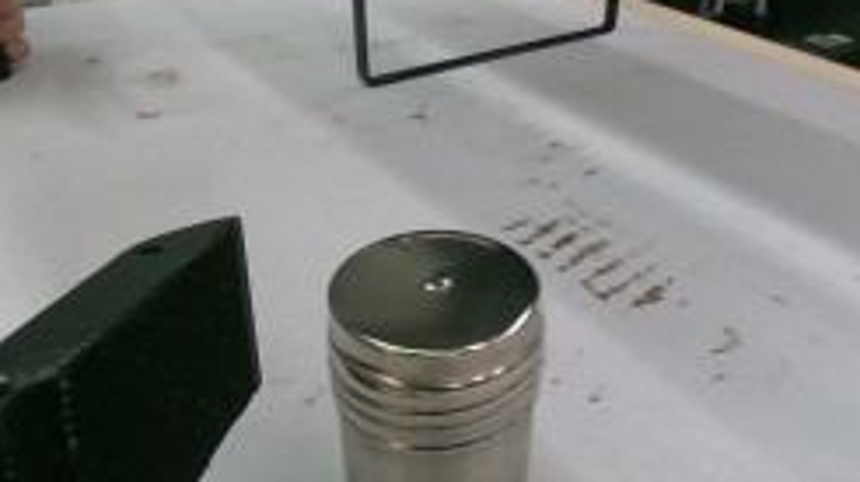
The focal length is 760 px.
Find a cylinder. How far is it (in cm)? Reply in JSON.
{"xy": [435, 431], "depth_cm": 13.7}
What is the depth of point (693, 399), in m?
0.232
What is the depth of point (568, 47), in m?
0.508
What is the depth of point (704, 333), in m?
0.259
